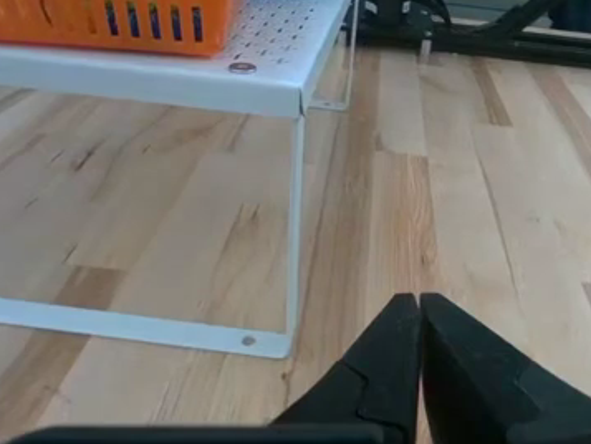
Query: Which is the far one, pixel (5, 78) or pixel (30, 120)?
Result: pixel (30, 120)
